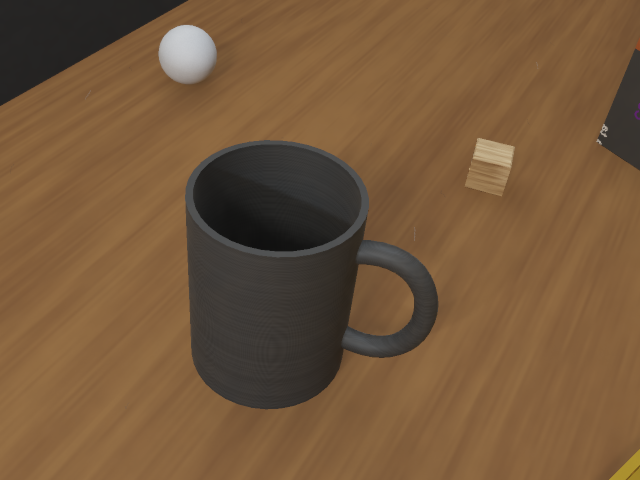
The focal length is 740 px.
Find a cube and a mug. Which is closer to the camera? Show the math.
Cube: at (490, 167), depth ≈ 45.0 cm
Mug: at (285, 299), depth ≈ 28.4 cm
Compare the depths: 28.4 < 45.0
Answer: mug
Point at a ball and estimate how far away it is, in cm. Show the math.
Position in the image: (187, 54)
Edges: (167, 34), (208, 75)
Span in pixels = √((208 − 167)² + (75 − 34)²) = 58 px
Physical span ≈ 3.8 cm
Distance from the camera = focal length × physical span ÷ span in pixels = 740 × 3.8 ÷ 58 = 48.5 cm
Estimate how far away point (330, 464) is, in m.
0.31
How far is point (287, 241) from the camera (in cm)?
35.7
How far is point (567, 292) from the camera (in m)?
0.40
